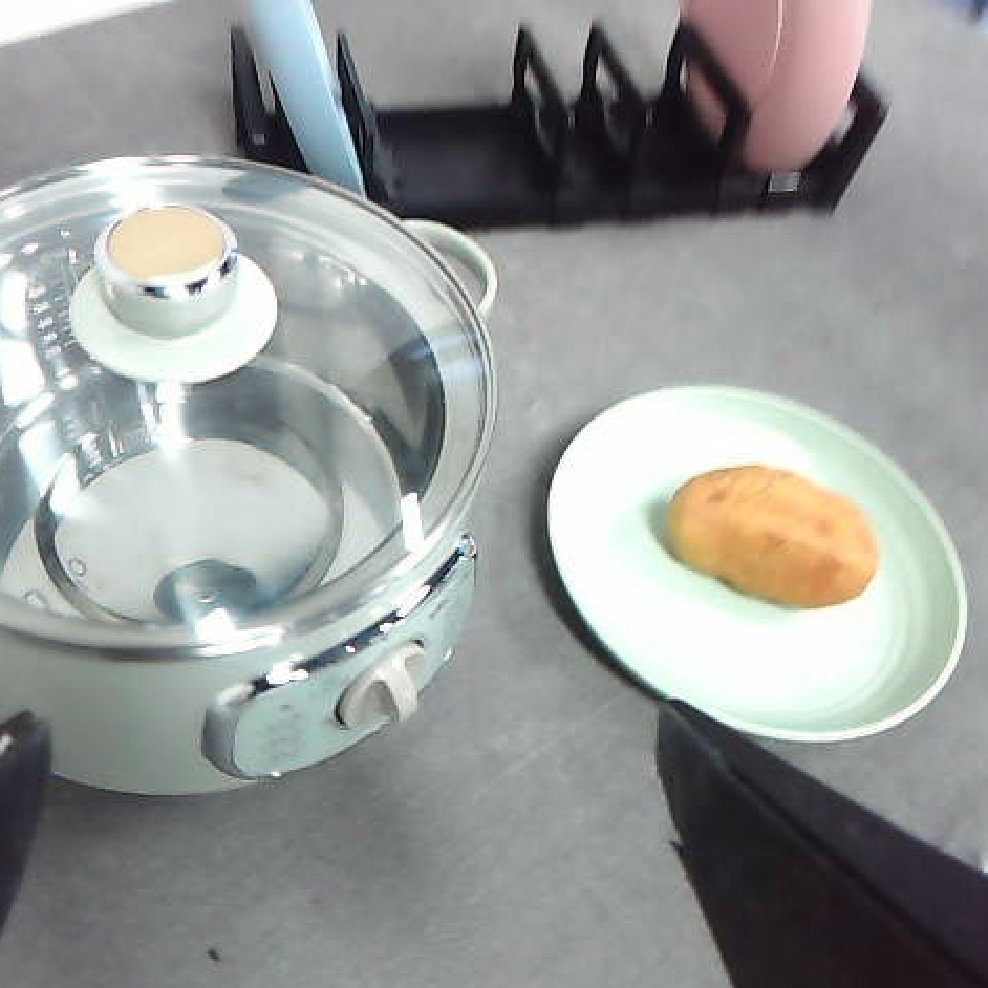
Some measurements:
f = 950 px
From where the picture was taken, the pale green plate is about 0.488 m away.
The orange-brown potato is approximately 0.062 m in width.
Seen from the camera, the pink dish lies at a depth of 0.563 m.
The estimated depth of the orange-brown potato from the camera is 0.439 m.
